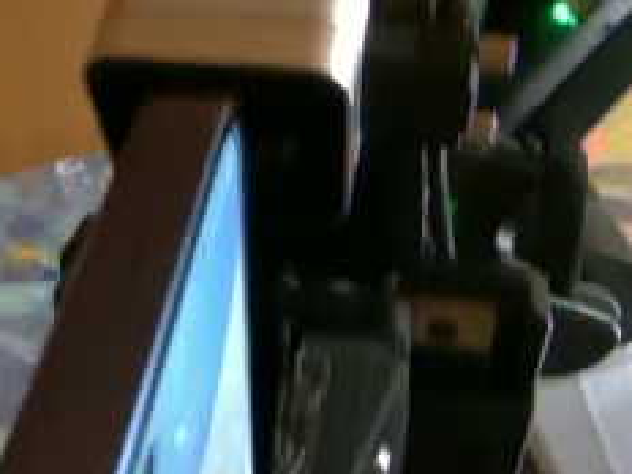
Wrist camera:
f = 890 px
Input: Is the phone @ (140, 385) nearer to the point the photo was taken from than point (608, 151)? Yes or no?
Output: yes
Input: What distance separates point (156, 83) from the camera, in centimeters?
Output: 13.2 cm
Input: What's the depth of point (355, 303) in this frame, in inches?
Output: 6.8 in
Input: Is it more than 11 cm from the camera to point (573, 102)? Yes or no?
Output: yes
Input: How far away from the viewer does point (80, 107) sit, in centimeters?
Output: 91.4 cm
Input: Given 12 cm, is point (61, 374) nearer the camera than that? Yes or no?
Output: yes
